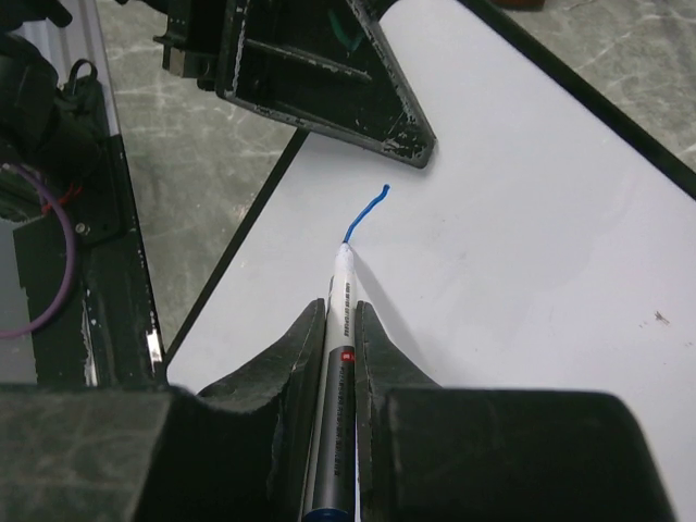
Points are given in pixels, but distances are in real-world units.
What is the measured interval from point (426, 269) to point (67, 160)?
1.257ft

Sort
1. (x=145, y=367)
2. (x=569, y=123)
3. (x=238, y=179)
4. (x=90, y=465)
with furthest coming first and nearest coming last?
(x=238, y=179), (x=145, y=367), (x=569, y=123), (x=90, y=465)

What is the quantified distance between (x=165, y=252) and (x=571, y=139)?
368mm

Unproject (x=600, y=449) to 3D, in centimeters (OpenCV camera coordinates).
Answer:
(1.8, 1.4, 3.1)

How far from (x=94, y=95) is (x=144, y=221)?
0.168 meters

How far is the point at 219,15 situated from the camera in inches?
6.32

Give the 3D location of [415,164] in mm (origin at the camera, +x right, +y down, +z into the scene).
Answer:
(23, -36, 164)

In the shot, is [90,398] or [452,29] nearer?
[90,398]

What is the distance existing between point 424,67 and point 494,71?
0.026 metres

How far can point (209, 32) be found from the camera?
0.160m

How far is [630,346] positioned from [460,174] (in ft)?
0.313

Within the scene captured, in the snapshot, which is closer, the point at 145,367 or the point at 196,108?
the point at 145,367

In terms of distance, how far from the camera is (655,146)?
0.144 meters

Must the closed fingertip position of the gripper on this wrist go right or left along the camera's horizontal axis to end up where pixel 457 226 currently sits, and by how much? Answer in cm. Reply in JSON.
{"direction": "right", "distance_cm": 4.8}

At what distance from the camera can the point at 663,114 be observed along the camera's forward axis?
15.37 inches

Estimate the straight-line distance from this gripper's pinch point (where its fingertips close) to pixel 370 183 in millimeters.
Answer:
68

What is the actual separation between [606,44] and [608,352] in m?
0.379

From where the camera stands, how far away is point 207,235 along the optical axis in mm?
410

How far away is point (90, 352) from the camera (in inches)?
15.24

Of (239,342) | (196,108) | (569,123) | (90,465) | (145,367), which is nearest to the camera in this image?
(90,465)

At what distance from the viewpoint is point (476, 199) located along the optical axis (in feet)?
0.571

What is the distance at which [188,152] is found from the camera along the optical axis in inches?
17.23

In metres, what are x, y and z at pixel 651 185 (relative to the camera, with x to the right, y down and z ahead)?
(0.104, -0.026, 0.149)

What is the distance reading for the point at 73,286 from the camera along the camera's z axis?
0.406 meters

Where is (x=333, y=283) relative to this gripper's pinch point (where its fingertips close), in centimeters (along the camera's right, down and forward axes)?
(-0.3, -0.9, 1.0)

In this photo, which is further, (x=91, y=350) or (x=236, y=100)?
(x=91, y=350)

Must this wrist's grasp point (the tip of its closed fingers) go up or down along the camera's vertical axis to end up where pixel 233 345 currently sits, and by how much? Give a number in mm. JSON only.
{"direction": "down", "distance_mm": 32}
